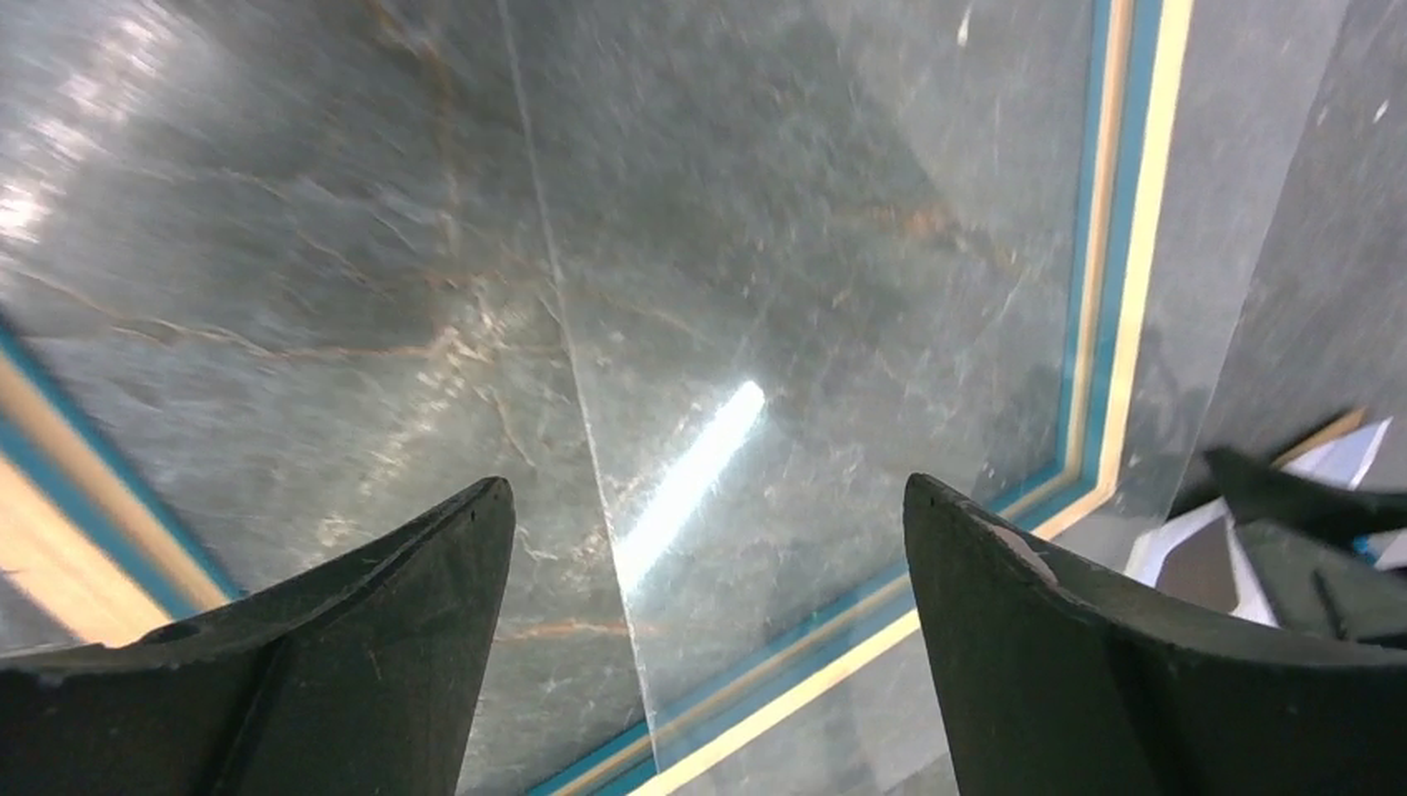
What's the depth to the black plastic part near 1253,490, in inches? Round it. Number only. 16
